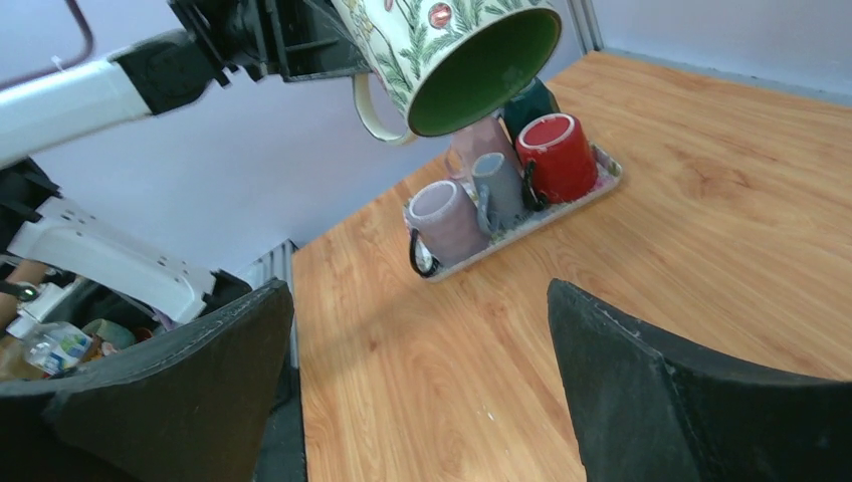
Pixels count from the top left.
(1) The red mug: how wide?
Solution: 9.1 cm
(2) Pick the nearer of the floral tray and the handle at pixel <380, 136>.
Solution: The handle
